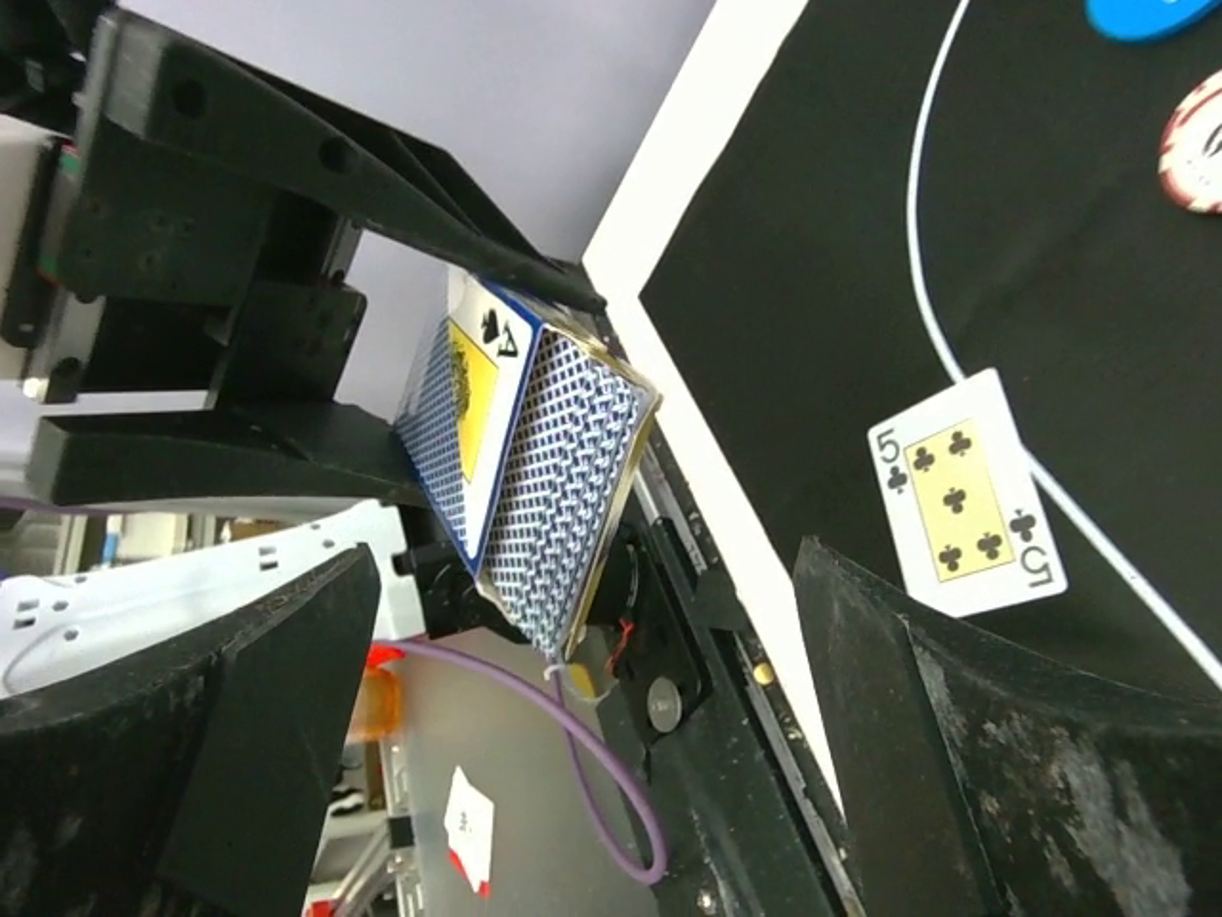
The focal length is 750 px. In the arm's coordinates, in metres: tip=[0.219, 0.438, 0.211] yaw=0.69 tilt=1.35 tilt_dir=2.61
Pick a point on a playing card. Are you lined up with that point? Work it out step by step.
Playing card: pixel (965, 514)
Going straight down, the gripper lands at: (589, 562)
Offset right in the picture: about -0.035 m, after correcting for the viewing angle (in raw pixels, the point is right of the landing spot)
Offset up in the picture: about 0.039 m
Picture right, in the arm's axes = (cos(yaw), sin(yaw)) = (cos(0.69), sin(0.69)) = (0.771, 0.637)
Picture up, in the arm's axes = (-sin(yaw), cos(yaw)) = (-0.637, 0.771)
Move = offset right * picture right + offset up * picture up = -0.035 * (0.771, 0.637) + 0.039 * (-0.637, 0.771) = (-0.052, 0.008) m
Goal = tip + move = (0.219, 0.438) + (-0.052, 0.008) = (0.167, 0.446) m
Length of the move = sqrt((-0.052)^2 + 0.008^2) = 0.053 m
Lined up (within 0.02 m)? 0.053 >= 0.02, so no
